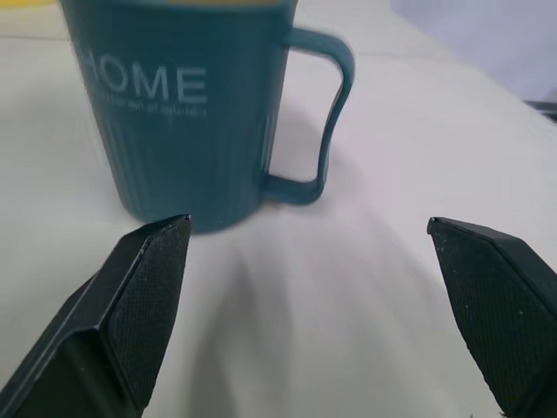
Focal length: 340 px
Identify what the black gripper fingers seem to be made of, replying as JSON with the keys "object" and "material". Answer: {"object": "gripper fingers", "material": "plastic or rubber"}
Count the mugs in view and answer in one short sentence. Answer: There is one mug in view.
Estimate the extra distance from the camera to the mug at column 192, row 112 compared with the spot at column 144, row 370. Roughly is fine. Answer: 4 cm.
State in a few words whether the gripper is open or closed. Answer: The gripper is open.
